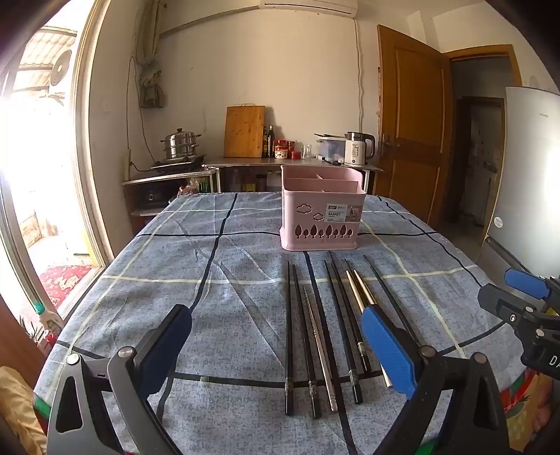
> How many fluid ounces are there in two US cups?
Two US cups equal 16 US fluid ounces.
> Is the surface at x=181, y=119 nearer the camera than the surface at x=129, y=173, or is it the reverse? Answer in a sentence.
Checking the surface at x=181, y=119 against the surface at x=129, y=173, the one with less depth is the surface at x=129, y=173.
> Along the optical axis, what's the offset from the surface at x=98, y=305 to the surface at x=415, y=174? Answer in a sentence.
Along the optical axis, the surface at x=415, y=174 lies beyond the surface at x=98, y=305 by 46.5 inches.
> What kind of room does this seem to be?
A home kitchen
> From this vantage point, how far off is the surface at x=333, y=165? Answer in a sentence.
The range from the camera to the surface at x=333, y=165 is 52.5 inches.
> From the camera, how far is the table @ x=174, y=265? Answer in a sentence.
Seen from the camera, the table @ x=174, y=265 lies at a depth of 13.2 inches.
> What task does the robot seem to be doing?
Sorting or picking up chopsticks
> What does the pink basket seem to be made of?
Plastic
